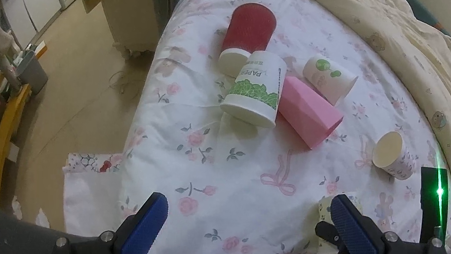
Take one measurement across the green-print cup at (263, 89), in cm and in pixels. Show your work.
Real size ≈ 5.5 cm
Endpoints: (237, 77), (280, 97)
Apparent size = √((280 − 237)² + (97 − 77)²) = 47 px
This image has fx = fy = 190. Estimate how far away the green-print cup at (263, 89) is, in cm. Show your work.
Depth = focal length × real size / apparent size = 190 × 5.5 / 47 = 22.2 cm
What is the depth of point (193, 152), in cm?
22.3
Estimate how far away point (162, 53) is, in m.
0.279
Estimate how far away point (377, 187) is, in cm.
26.5
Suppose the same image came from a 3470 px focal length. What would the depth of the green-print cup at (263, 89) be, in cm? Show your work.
Depth = focal length × real size / apparent size = 3470 × 5.5 / 47 = 406.1 cm
